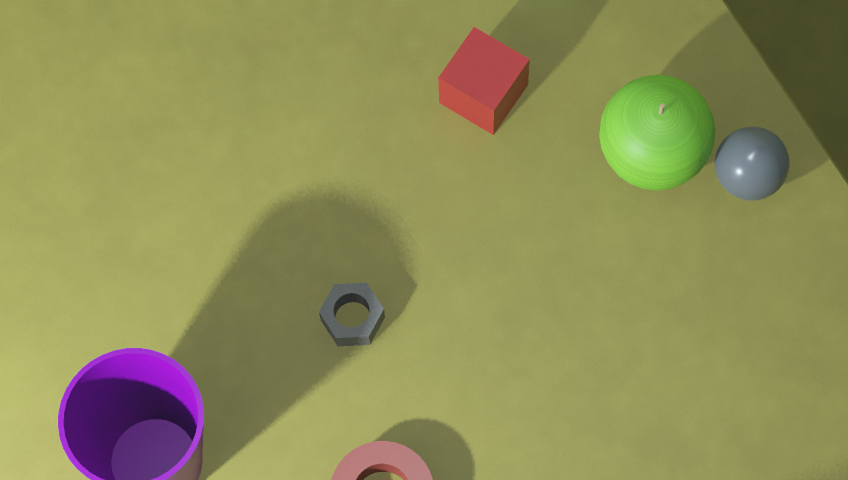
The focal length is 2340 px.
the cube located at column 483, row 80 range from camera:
4.4 ft
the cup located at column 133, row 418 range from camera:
4.3 ft
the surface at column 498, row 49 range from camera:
4.4 ft
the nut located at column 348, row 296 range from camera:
4.4 ft
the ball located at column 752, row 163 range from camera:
4.3 ft
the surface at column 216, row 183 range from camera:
4.5 ft
